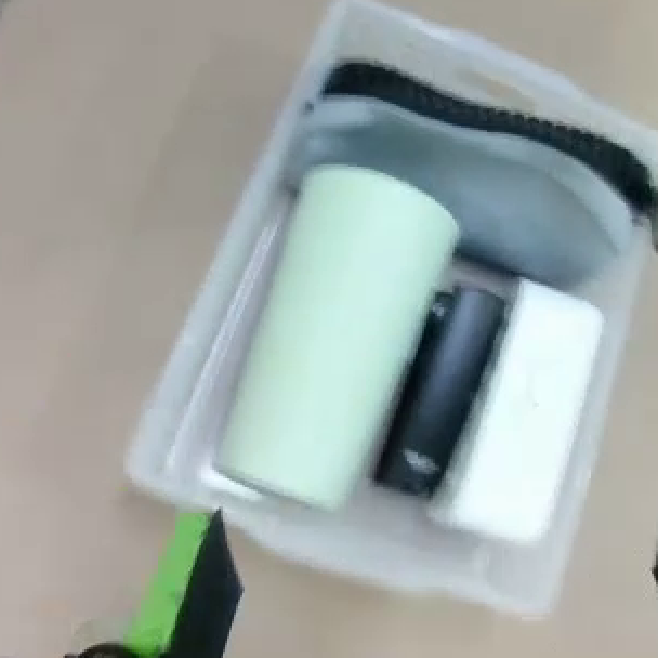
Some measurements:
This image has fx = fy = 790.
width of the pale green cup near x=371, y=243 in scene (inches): 3.0
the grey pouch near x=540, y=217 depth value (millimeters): 424
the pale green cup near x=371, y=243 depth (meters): 0.381
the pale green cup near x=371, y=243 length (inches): 6.4
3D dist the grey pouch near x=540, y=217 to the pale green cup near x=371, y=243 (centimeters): 10.3
